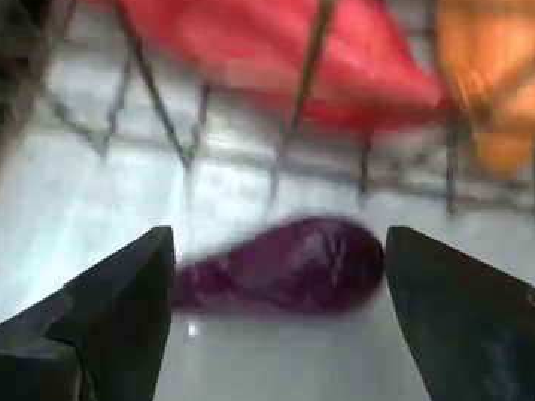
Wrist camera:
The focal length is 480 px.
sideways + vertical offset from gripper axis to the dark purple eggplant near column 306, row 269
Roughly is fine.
Right: 6 mm, then down: 3 mm
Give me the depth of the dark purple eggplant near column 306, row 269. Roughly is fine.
108 mm
